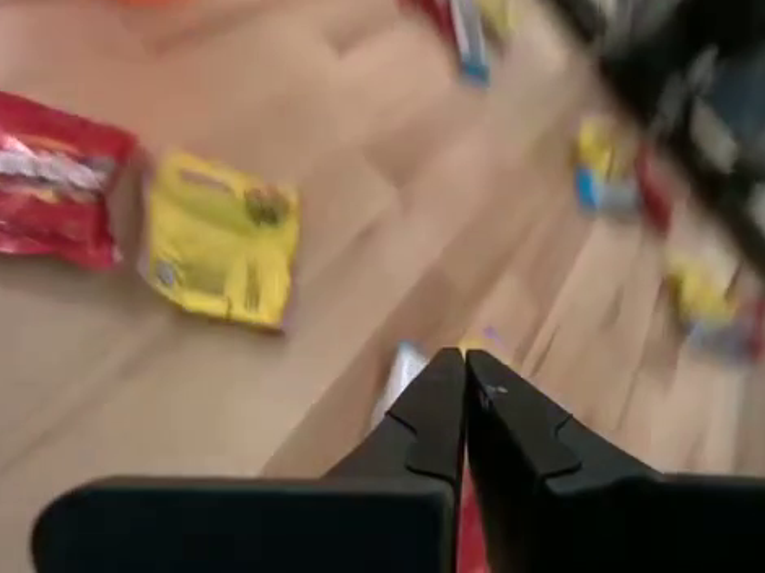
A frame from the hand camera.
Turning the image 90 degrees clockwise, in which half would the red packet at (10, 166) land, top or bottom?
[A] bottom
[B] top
B
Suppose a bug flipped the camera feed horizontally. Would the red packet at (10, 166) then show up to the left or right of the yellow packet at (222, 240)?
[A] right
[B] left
A
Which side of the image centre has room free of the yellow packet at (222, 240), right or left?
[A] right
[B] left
A
